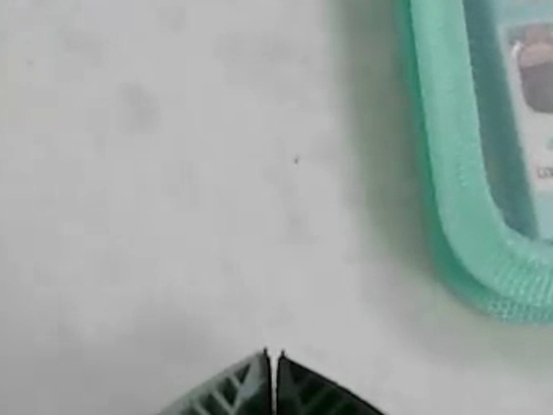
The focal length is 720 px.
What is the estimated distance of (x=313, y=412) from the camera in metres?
0.12

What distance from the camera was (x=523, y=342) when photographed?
0.19 metres

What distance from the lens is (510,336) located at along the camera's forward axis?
0.610 ft

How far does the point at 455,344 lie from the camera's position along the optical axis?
18.6cm
